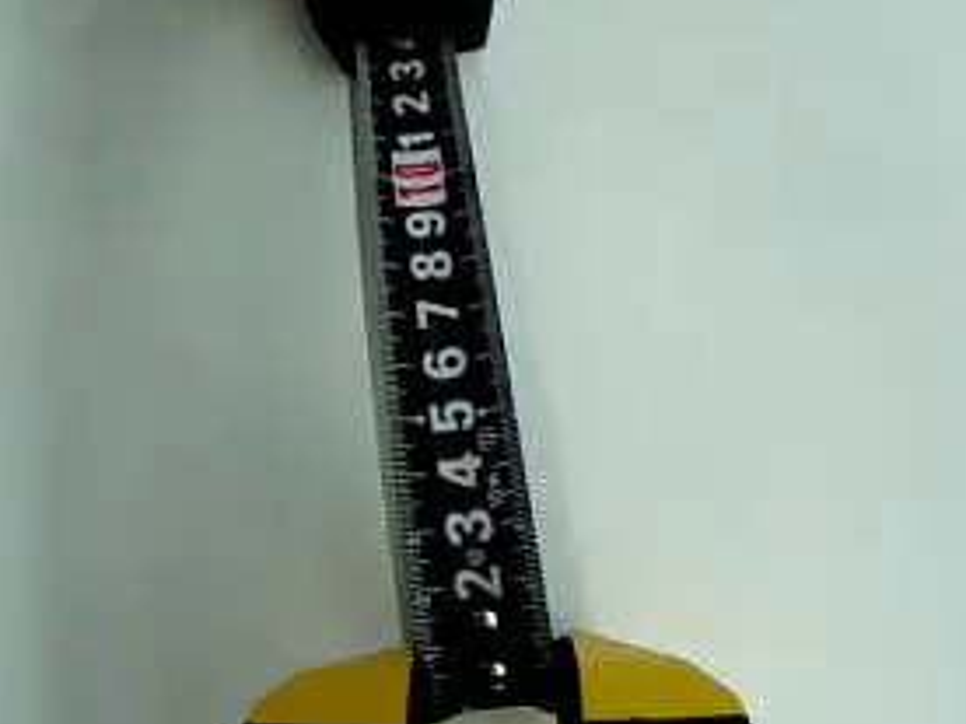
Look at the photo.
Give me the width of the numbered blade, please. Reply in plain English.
About 0.9 inches across.

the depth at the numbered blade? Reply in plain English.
Maybe 4.6 inches.

